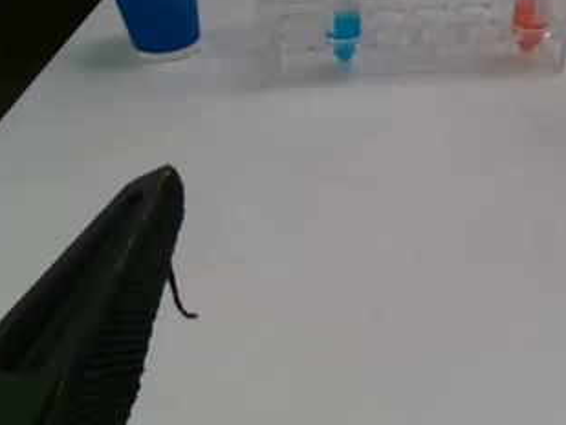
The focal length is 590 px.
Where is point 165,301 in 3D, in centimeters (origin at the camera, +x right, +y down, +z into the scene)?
(-5.8, 4.5, 30.9)

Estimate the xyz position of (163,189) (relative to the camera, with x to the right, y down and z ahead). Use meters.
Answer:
(-0.021, -0.004, 0.109)

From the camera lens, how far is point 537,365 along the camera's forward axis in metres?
0.250

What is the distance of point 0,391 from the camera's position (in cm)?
7.3

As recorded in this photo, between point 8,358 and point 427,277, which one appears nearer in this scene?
point 8,358

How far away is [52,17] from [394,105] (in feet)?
8.778

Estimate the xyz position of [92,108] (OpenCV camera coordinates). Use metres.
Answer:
(-0.144, -0.080, 0.474)

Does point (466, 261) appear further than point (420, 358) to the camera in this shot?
Yes

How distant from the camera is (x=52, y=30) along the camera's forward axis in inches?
103.74

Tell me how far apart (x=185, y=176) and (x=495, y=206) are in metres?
0.194

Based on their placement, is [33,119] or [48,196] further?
[33,119]

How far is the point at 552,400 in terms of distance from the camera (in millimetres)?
237

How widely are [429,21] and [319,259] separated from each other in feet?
0.736

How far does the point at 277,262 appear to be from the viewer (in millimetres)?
320

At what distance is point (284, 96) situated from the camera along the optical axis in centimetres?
45.9

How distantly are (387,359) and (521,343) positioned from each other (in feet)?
0.204

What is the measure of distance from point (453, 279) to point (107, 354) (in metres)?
0.240

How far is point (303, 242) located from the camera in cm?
33.1

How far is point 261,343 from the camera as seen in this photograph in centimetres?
28.1

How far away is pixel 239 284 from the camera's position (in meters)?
0.312

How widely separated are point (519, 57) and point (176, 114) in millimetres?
270

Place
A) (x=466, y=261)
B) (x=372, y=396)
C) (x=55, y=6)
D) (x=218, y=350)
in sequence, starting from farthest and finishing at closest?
(x=55, y=6) → (x=466, y=261) → (x=218, y=350) → (x=372, y=396)

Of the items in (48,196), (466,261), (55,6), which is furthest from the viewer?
(55,6)
